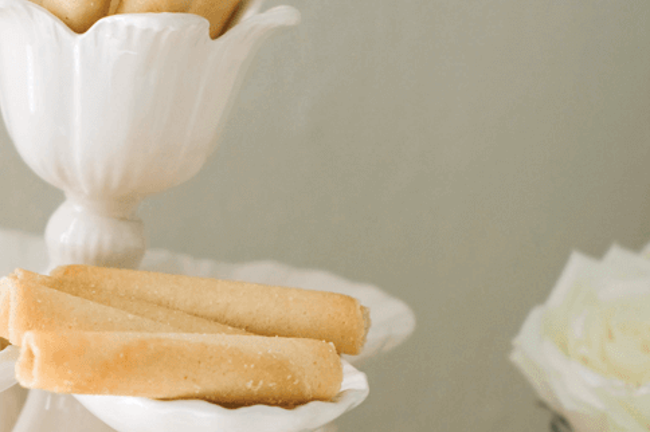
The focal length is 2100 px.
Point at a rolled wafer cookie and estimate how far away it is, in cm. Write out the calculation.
Position in the image: (180, 366)
Endpoints: (18, 361), (341, 373)
Size in the image = √((341 − 18)² + (373 − 361)²) = 323 px
Physical size ≈ 8.4 cm
Depth = focal length × physical size ÷ size in the image = 2100 × 8.4 ÷ 323 = 54.6 cm
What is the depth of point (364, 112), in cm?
82.3
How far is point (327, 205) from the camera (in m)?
0.823
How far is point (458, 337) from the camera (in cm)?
86.1
